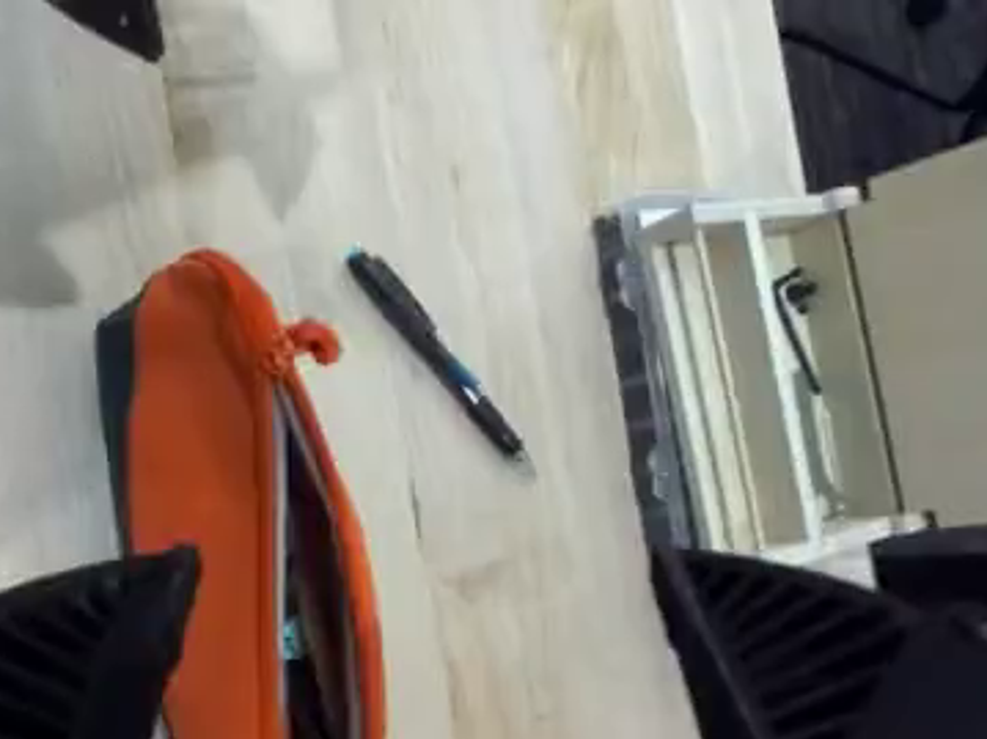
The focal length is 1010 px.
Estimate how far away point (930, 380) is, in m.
0.512
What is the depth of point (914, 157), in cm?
201.6
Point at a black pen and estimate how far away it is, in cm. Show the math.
Pixel: (378, 278)
Edges: (353, 250), (529, 465)
Size in the image = sqrt((529 - 353)^2 + (465 - 250)^2) = 278 px
Real size: about 13.8 cm
Depth = focal length * real size / size in the image = 1010 * 13.8 / 278 = 50.1 cm
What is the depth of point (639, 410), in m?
0.545
